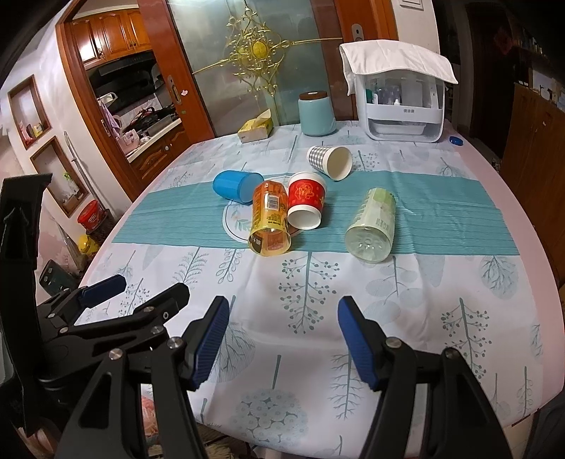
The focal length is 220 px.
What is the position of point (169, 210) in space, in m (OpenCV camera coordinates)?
(-0.301, -0.085, 0.511)

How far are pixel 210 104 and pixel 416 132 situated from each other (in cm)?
79.0

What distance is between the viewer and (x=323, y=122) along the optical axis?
1.869 feet

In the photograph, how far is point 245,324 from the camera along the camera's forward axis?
0.270 m

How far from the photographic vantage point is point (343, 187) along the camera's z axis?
0.414 metres

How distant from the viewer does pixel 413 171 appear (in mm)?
409

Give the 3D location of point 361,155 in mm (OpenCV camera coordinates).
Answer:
(194, -218, 485)

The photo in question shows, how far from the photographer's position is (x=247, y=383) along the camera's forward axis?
21.6 cm

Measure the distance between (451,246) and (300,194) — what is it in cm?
26.3

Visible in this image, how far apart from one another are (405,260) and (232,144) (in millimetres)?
688

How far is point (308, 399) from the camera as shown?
0.192 meters

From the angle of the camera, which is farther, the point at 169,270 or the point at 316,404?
the point at 169,270

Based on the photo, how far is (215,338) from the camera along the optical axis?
0.096 m

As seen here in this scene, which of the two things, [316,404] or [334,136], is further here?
[334,136]

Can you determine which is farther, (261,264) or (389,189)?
(389,189)

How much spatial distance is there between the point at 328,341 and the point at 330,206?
24.2 centimetres

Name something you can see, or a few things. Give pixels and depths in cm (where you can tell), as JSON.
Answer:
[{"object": "blue plastic cup", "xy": [235, 186], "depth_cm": 40.4}, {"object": "red paper cup", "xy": [306, 200], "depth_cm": 32.6}, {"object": "pale green clear cup", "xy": [373, 226]}, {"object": "grey checked paper cup", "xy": [330, 161], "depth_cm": 40.3}, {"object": "orange printed cup", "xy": [269, 217], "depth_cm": 30.8}]

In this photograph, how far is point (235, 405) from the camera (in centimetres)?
19.8
